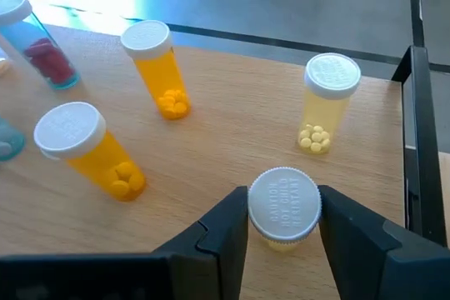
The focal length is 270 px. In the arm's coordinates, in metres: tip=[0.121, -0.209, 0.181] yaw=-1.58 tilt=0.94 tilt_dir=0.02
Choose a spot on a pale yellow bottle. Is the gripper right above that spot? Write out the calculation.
Pale yellow bottle: at (282, 200)
Where the gripper would land: (287, 195)
Error right in the picture ~ -0.002 m
Error up in the picture ~ -0.008 m
Picture right, in the arm's axes = (cos(yaw), sin(yaw)) = (cos(-1.58), sin(-1.58)) = (-0.009, -1.000)
Picture up, in the arm's axes = (-sin(yaw), cos(yaw)) = (1.000, -0.009)
Move = error right * picture right + error up * picture up = -0.002 * (-0.009, -1.000) + (-0.008) * (1.000, -0.009) = (-0.008, 0.002) m
Goal = tip + move = (0.121, -0.209) + (-0.008, 0.002) = (0.113, -0.207) m
Length of the move = sqrt((-0.008)**2 + 0.002**2) = 0.008 m
Lined up (within 0.02 m)? 0.008 < 0.02, so yes
